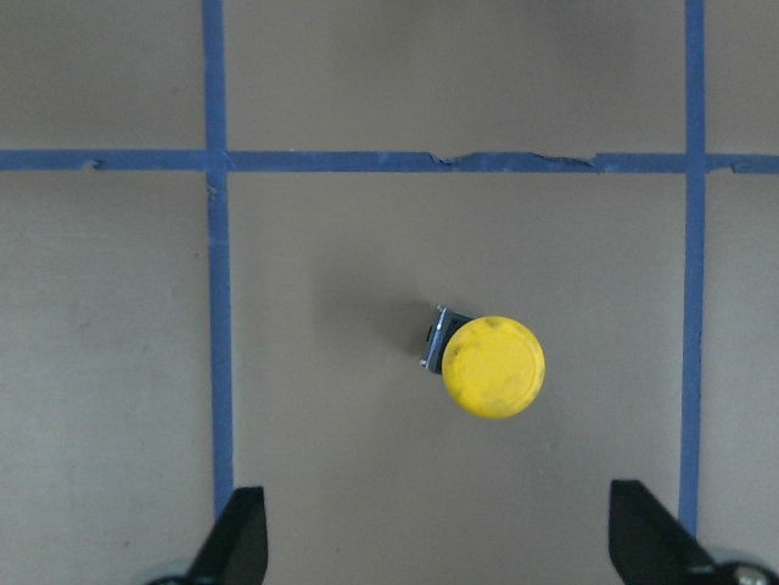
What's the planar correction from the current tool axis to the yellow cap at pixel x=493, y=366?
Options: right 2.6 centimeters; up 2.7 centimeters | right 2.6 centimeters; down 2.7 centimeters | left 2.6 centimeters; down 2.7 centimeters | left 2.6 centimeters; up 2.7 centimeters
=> right 2.6 centimeters; up 2.7 centimeters
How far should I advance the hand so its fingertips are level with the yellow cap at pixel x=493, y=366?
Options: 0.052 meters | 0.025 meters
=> 0.052 meters
